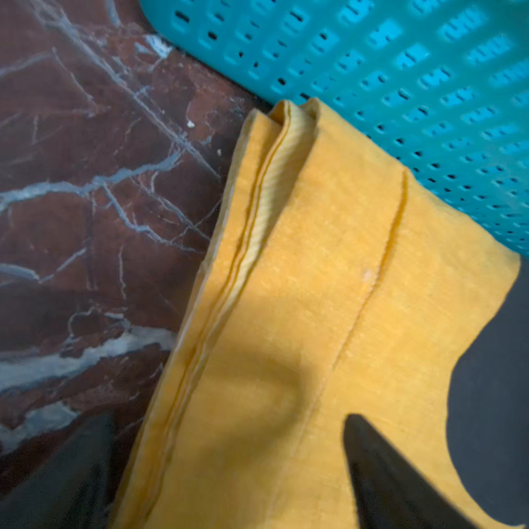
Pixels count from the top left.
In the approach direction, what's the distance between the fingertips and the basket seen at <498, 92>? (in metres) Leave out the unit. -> 0.037
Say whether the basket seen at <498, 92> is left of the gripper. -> no
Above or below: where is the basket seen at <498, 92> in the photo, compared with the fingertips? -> above
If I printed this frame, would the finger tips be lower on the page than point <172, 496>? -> no
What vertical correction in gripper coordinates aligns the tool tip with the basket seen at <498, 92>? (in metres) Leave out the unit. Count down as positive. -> -0.091
